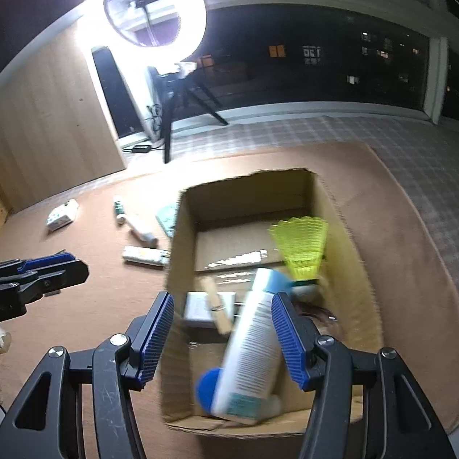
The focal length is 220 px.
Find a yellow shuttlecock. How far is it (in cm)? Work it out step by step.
Pixel: (302, 249)
Opposite edges: (296, 217), (303, 281)
Size in the image = √((303 - 296)² + (281 - 217)²) = 64 px
Real size ≈ 6.2 cm
Depth = focal length · real size / size in the image = 220 · 6.2 / 64 = 21.3 cm
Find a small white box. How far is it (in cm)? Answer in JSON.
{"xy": [196, 307], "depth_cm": 21.0}
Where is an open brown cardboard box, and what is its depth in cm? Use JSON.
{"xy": [346, 241], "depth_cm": 18.5}
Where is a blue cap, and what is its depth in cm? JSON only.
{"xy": [207, 390], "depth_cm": 16.1}
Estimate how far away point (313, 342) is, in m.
0.074
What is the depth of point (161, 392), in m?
0.136
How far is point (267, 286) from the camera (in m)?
0.201
